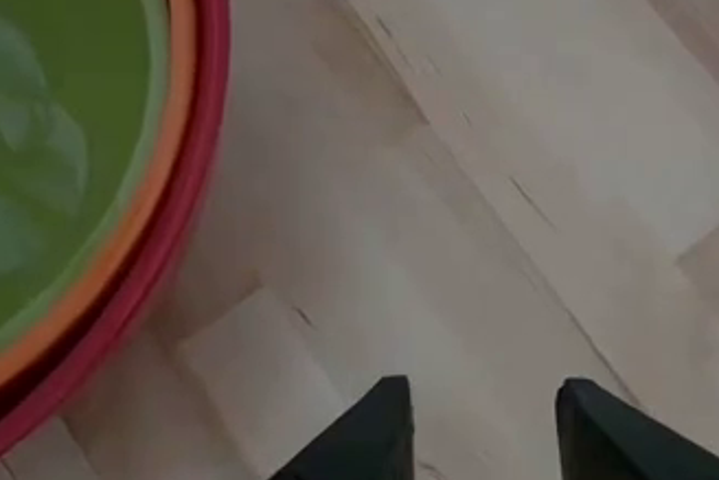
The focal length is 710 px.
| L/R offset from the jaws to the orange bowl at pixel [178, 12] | Left by 7.9 cm |
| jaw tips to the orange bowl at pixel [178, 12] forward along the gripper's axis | 12.0 cm |
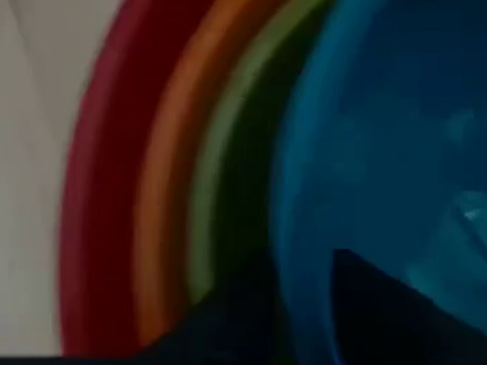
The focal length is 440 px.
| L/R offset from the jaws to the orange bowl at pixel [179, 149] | Left by 3.3 cm |
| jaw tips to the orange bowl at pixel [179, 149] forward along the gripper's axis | 1.1 cm |
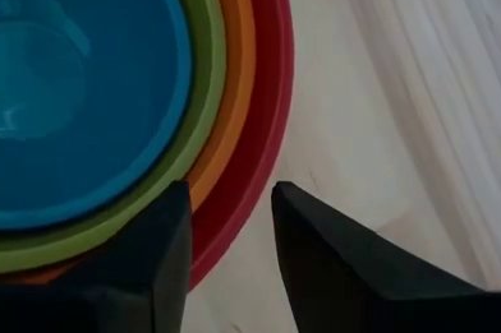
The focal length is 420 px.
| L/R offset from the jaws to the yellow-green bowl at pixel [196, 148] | Left by 0.8 cm |
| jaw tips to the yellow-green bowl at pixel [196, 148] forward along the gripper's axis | 6.9 cm |
